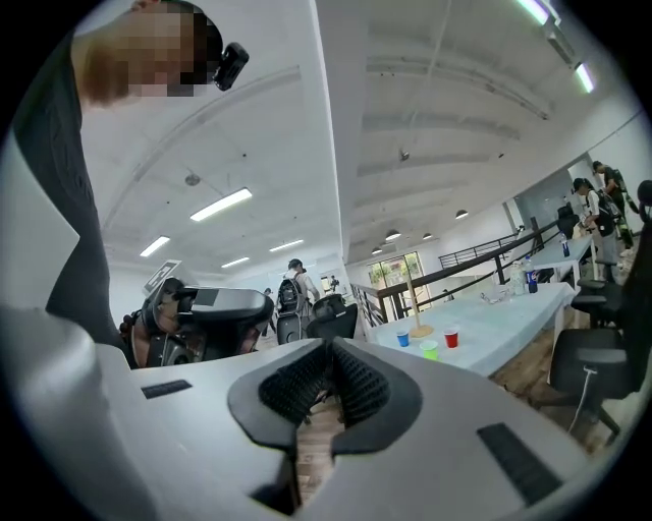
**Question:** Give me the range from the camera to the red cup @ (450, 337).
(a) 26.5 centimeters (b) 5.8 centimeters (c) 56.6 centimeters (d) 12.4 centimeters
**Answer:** c

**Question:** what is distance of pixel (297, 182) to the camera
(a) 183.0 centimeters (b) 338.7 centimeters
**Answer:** b

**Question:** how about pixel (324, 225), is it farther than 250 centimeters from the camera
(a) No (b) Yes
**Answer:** b

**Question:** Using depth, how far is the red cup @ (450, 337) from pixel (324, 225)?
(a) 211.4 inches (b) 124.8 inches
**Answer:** a

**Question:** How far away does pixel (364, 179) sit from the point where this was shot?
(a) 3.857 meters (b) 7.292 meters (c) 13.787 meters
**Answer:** a

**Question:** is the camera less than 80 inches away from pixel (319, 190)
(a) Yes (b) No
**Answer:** b

